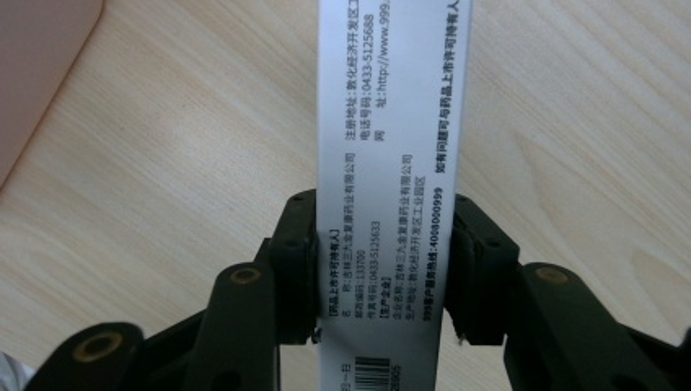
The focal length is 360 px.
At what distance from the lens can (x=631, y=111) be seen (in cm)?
15.6

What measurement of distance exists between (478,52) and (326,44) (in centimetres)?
10.8

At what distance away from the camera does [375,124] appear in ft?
0.236

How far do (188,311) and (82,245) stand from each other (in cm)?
6.2

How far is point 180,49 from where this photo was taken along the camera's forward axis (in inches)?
6.07

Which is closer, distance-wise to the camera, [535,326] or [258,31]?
[535,326]

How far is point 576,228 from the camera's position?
6.68 inches

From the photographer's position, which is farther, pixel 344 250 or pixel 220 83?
pixel 220 83

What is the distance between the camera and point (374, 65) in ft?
0.227

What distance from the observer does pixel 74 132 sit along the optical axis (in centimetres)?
16.4

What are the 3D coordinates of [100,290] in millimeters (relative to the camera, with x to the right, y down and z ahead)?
(-128, 50, 184)

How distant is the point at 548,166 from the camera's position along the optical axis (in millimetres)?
163

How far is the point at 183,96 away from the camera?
0.159 m

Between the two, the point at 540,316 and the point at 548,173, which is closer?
the point at 540,316

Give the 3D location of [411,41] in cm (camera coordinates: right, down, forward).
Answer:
(1.3, -2.9, 6.8)

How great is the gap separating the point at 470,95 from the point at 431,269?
10.5 centimetres

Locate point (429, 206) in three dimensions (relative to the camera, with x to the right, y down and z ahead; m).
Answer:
(0.018, 0.002, 0.075)

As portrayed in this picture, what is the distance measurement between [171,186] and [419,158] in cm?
13.8

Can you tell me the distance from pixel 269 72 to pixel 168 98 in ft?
0.157

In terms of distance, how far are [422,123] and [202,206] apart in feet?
0.434

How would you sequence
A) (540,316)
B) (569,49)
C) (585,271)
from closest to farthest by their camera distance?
1. (540,316)
2. (569,49)
3. (585,271)

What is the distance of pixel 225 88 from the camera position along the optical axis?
0.158 meters

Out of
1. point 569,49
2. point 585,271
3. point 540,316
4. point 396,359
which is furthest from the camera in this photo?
point 585,271
